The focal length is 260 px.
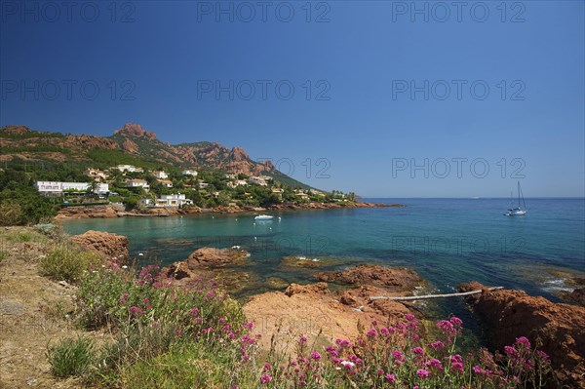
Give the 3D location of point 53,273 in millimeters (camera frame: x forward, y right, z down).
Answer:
(7141, -6669, 2200)

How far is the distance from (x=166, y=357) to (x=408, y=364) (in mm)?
3016

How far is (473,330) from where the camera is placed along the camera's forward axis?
9.52m

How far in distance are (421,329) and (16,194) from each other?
28995 mm

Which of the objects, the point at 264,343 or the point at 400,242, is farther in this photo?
the point at 400,242

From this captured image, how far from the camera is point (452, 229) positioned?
4100cm

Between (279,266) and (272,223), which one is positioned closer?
(279,266)

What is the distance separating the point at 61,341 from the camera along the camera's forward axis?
3.73m

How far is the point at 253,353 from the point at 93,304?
357 centimetres

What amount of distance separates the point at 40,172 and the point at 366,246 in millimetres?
92671

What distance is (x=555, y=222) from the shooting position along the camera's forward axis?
4938cm

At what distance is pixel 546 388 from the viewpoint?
6.32m

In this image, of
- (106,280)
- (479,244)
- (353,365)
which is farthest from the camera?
(479,244)

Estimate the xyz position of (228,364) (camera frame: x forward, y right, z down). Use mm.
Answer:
(3344, -833, 2213)

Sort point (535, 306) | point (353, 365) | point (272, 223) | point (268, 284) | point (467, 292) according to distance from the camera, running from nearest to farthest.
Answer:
point (353, 365), point (535, 306), point (467, 292), point (268, 284), point (272, 223)

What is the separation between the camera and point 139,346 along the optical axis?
3322 millimetres

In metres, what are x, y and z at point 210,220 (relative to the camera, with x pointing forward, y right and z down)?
(50.69, -16.29, 5.21)

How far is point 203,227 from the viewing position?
134 ft

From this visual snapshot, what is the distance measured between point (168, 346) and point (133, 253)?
21.2 meters

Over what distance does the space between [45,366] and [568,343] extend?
1086 centimetres

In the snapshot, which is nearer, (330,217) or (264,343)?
(264,343)

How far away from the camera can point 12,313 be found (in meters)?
4.89

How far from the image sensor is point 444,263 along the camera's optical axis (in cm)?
1933
